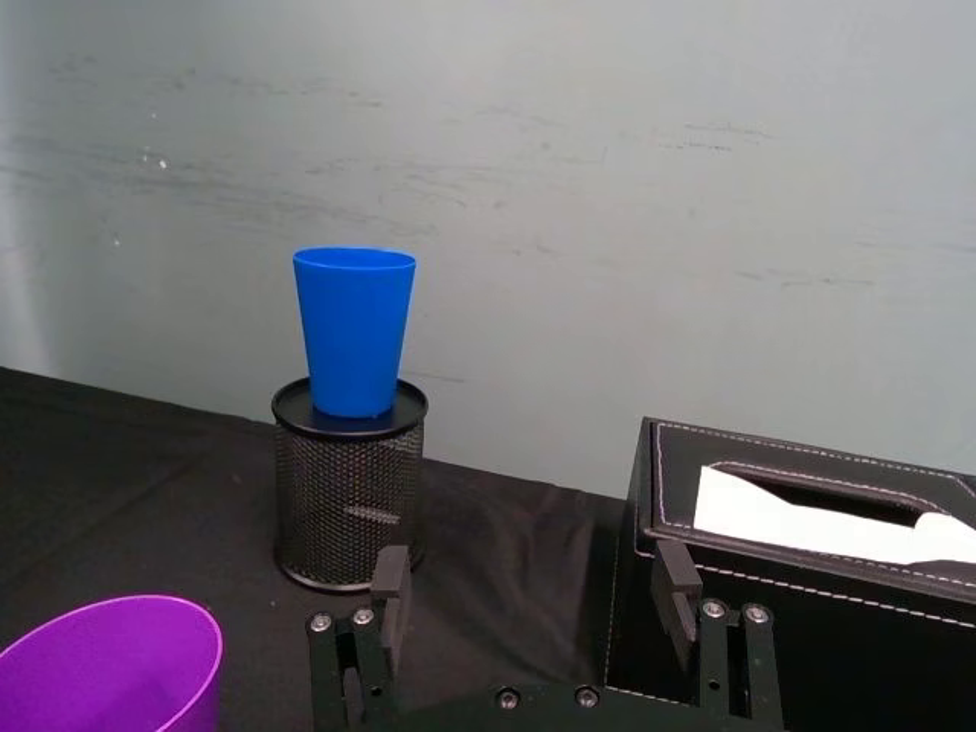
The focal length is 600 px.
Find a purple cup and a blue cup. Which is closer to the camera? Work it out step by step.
Purple cup: pixel (124, 664), depth ≈ 20.5 cm
Blue cup: pixel (354, 290), depth ≈ 28.4 cm
Compare the depths: 20.5 < 28.4
Closer to the camera: purple cup
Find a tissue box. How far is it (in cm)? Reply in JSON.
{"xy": [876, 636], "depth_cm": 22.8}
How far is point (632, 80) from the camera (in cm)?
62.5
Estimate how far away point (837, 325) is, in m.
0.65
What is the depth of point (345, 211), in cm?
73.9
